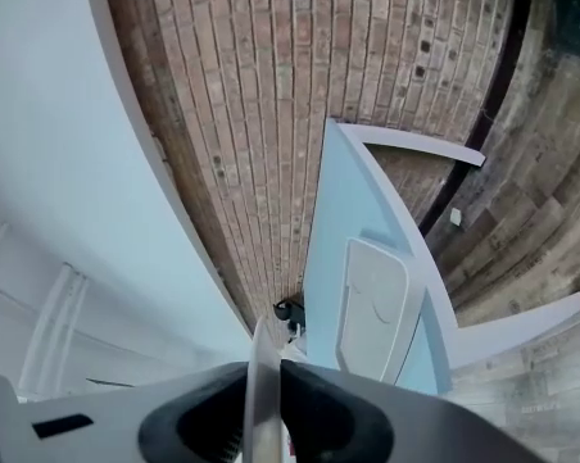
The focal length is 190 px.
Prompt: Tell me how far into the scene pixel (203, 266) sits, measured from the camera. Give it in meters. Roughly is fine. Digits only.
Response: 1.15

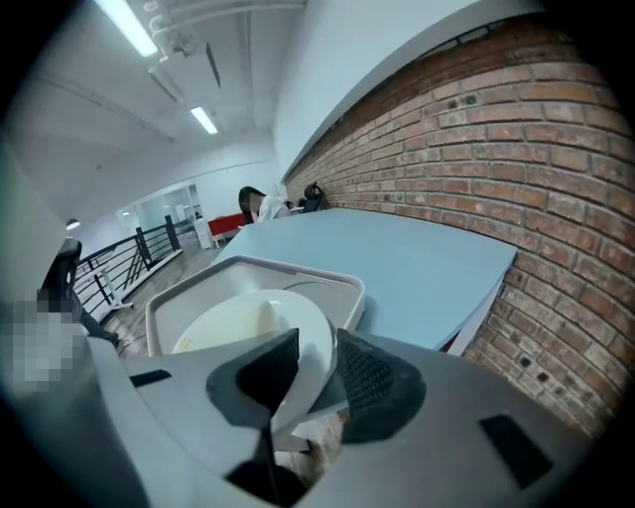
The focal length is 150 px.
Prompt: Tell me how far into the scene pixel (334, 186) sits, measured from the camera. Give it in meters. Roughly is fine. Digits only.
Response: 1.27

